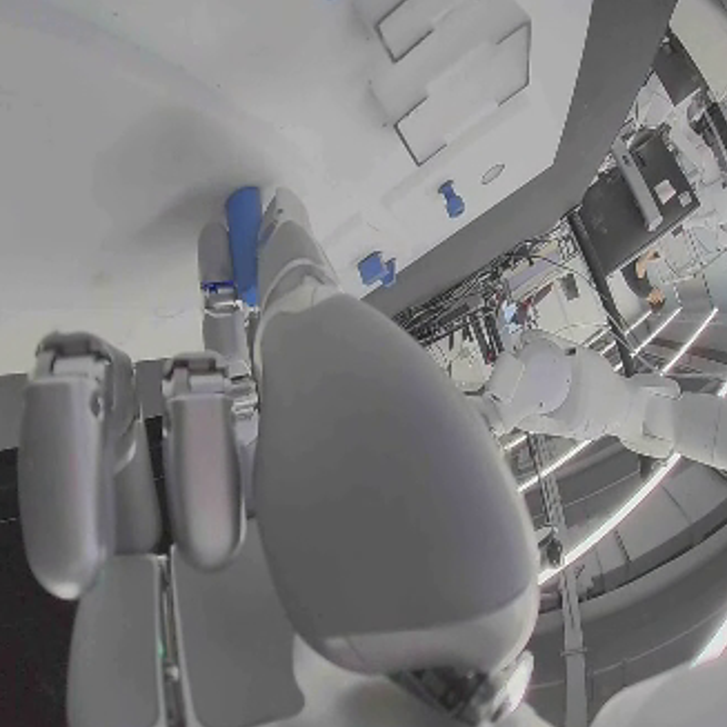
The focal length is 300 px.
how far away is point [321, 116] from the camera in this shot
Approximately 0.109 m.
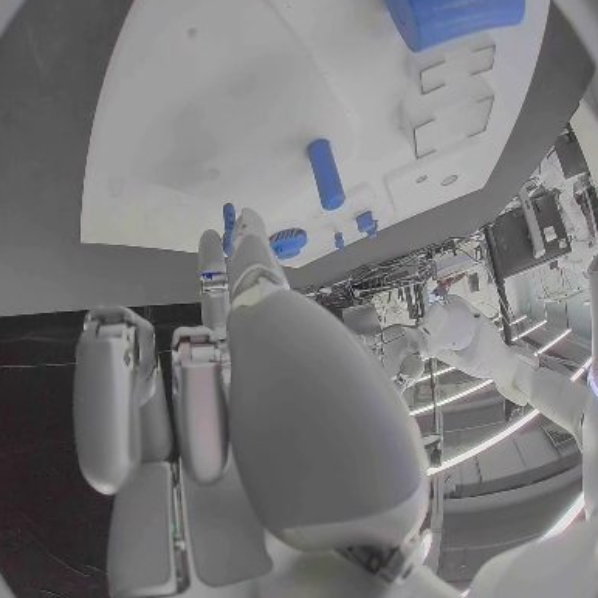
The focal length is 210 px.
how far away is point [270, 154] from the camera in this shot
Approximately 0.143 m.
